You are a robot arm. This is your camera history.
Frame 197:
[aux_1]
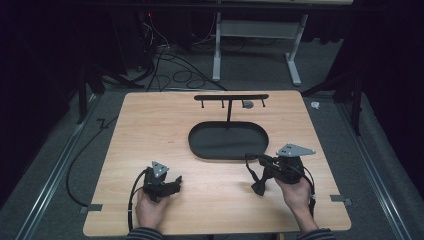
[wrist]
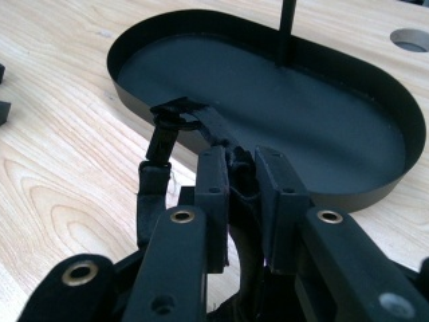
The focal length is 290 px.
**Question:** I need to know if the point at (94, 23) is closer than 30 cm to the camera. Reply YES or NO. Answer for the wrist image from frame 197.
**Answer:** NO

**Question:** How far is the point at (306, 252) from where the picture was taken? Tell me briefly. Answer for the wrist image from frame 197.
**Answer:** Roughly 7.2 cm.

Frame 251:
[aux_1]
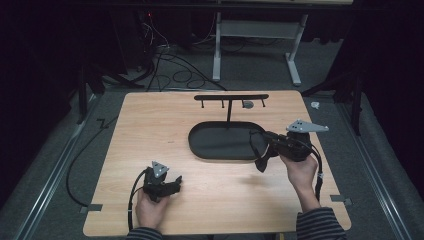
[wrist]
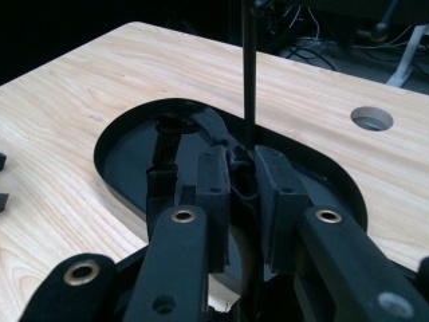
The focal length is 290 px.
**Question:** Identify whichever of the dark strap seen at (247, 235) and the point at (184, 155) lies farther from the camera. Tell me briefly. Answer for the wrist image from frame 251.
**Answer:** The point at (184, 155) sits farther back.

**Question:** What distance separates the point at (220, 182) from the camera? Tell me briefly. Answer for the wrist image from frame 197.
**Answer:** It's roughly 8.2 cm from the lens.

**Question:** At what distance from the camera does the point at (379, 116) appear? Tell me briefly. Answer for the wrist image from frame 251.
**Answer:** Roughly 37.6 cm.

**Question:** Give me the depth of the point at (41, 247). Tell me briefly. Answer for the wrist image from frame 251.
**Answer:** About 27.9 cm.

